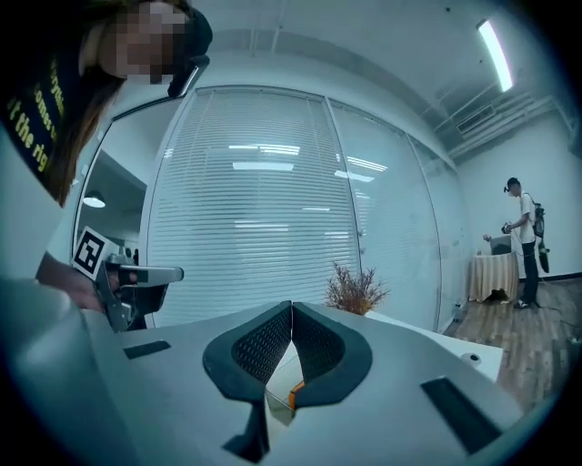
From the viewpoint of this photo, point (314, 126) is 81.1 cm away.
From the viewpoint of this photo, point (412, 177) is 100.5 cm away.
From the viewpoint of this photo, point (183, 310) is 46.5 cm away.
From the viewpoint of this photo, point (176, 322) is 44.4 cm away.
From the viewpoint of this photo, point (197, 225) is 55.1 cm away.
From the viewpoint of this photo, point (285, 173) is 70.4 cm away.
